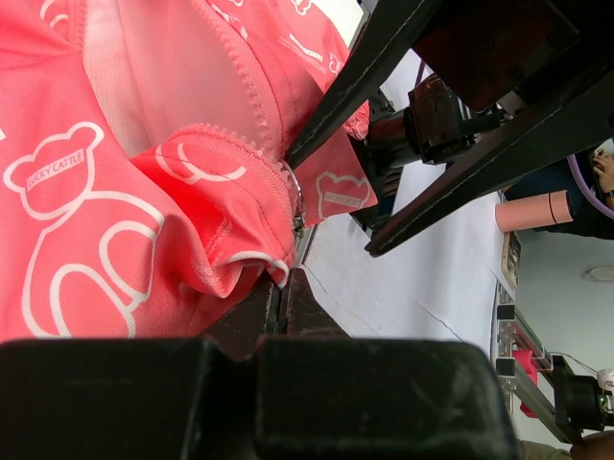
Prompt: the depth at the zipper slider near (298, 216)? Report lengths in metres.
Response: I'd estimate 0.14 metres.

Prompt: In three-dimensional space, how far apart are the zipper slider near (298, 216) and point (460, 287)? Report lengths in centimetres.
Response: It's about 56 centimetres.

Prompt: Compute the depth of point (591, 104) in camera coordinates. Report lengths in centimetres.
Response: Looks like 10 centimetres.

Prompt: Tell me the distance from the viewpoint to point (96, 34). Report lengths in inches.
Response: Approximately 8 inches.

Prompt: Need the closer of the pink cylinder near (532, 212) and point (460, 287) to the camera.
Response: That would be point (460, 287).

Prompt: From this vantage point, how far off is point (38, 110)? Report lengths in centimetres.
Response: 17 centimetres or so.

